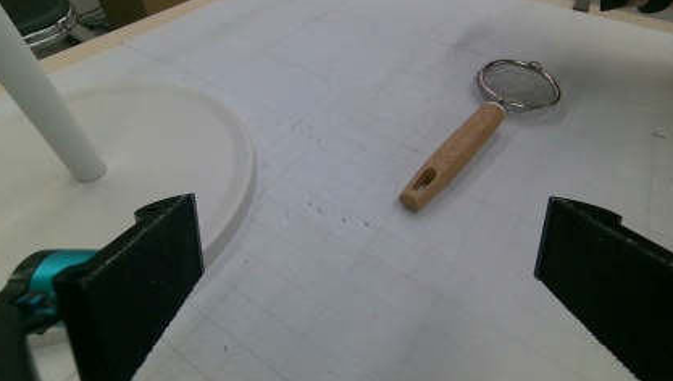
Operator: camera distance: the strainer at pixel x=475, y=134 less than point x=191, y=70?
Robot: yes
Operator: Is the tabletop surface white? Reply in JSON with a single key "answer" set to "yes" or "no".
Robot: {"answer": "yes"}
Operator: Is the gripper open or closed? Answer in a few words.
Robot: The gripper is open
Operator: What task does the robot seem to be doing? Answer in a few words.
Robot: Picking up the strainer
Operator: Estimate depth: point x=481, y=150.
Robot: 11 in
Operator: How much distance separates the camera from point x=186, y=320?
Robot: 7 in
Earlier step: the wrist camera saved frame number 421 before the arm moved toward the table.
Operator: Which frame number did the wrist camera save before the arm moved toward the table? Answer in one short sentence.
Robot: The wrist camera saved frame number 421.
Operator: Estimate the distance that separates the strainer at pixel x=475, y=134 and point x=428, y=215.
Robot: 3 in
